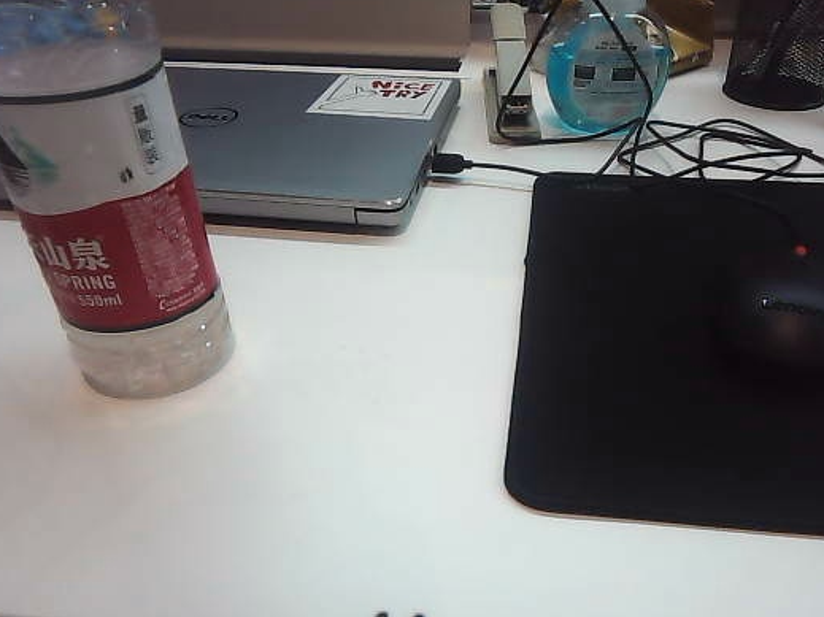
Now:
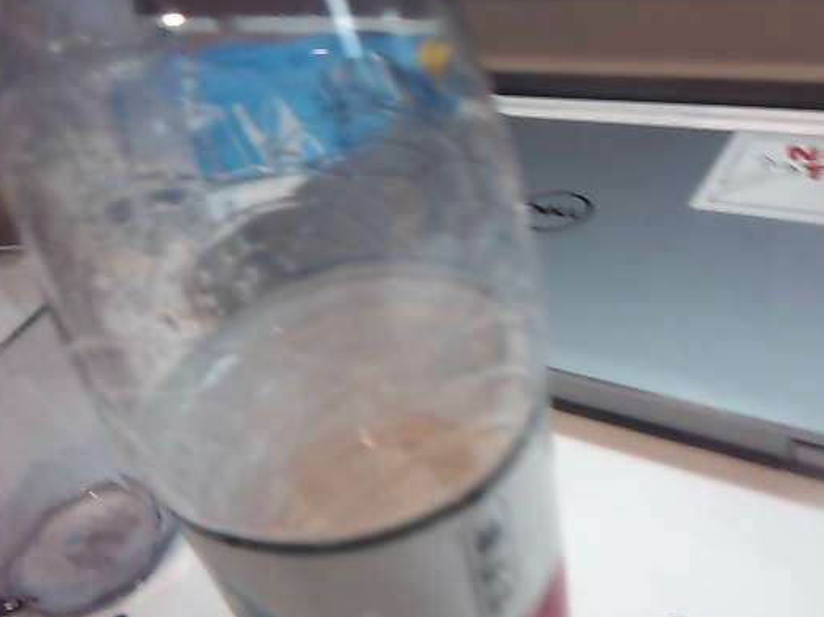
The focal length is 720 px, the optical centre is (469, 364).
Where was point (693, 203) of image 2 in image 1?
[308, 110]
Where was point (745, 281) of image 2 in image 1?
[335, 144]
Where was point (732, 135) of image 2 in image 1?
[339, 76]
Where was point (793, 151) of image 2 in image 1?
[375, 83]
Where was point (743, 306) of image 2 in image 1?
[333, 155]
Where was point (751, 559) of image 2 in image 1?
[333, 268]
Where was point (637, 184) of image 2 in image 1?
[271, 101]
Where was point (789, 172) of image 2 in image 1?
[371, 93]
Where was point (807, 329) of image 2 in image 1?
[367, 162]
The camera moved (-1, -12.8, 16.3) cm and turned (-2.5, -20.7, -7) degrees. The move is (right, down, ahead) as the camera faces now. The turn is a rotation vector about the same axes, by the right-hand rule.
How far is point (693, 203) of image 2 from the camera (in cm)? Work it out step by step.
Same point in image 1: (308, 110)
Lens distortion: small
Corrected for the turn = (308, 110) rotated by (2.5, 20.7, 7) degrees = (605, 74)
Parallax in y = 74 - 203 = -129 px
Pixels from centre = 74 - 364 = -290 px
Depth = (focal length * move down - pixels from centre * move ahead) / parallax = (720 * (-12.8) - (-290) * 16.3) / (-129) = (-9216 - (-4727)) / (-129) = -4489 / (-129) = 34.8 cm
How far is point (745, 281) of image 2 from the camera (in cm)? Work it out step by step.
Same point in image 1: (335, 144)
Lens distortion: small
Corrected for the turn = (335, 144) rotated by (2.5, 20.7, 7) degrees = (628, 109)
Parallax in y = 109 - 281 = -172 px
Pixels from centre = 109 - 364 = -255 px
Depth = (focal length * move down - pixels from centre * move ahead) / parallax = (720 * (-12.8) - (-255) * 16.3) / (-172) = (-9216 - (-4156.5)) / (-172) = -5059.5 / (-172) = 29.4 cm
